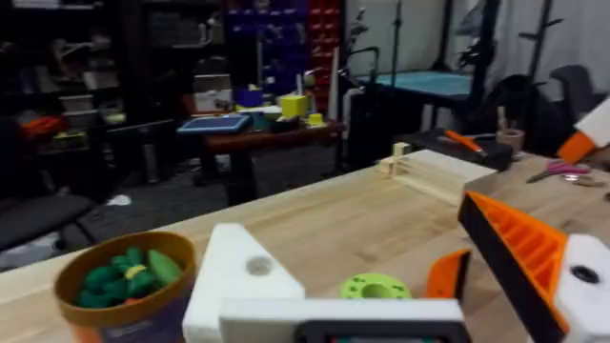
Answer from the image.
1. Compute the depth of point 198,180 in camera coordinates. Give it in m. Reply in plain English.
The estimated depth of point 198,180 from the camera is 3.08 metres.
2. Assess if point 572,80 is at a larger distance from the camera than point 470,325. Return a boolean.
true
3. Tell me the distance between the camera and point 427,51. Give it in m. Reply in plain English.
The distance between the lens and point 427,51 is 3.03 metres.
4. Distance of point 427,51 relative to point 572,80 in m? Reply in plain English.
The distance separating point 572,80 and point 427,51 is roughly 1.95 metres.
5. Point 511,53 and point 193,177: which of them is farther from the lens? Reply in plain English.
In this photo, of point 511,53 and point 193,177, the more distant one is point 193,177.
6. distance camera point 345,107
Give it in m. Reply in plain English.
Looking through the camera, point 345,107 is about 2.81 metres away.
7. What is the direct line distance between point 198,180 and point 345,107 in m? Reply in plain English.
The distance of point 198,180 from point 345,107 is about 1.43 metres.
